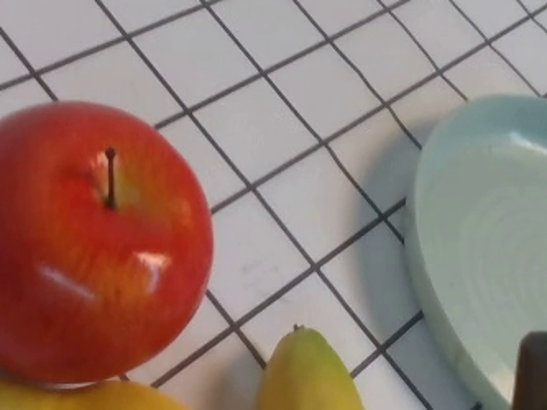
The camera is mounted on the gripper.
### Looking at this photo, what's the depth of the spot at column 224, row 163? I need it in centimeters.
40.0 centimeters

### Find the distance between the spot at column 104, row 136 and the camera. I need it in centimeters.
27.6 centimeters

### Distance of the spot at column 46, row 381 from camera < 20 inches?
yes

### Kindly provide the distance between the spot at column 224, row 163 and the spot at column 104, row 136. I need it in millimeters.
127 millimeters

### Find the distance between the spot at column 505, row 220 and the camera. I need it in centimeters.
45.1 centimeters

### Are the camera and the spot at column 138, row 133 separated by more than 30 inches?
no

